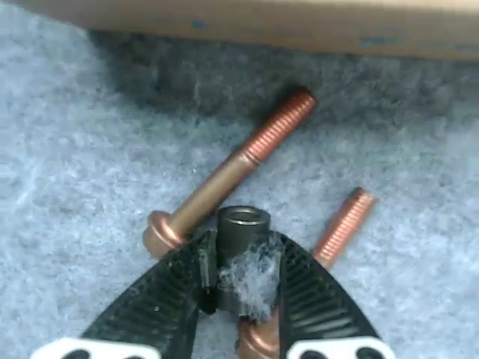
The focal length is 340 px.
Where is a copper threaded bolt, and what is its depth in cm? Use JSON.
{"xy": [167, 231], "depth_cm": 11.3}
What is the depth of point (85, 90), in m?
0.118
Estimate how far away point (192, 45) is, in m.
0.111
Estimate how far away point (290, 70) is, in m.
0.110
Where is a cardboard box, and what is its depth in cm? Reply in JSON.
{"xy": [432, 29], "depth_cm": 6.7}
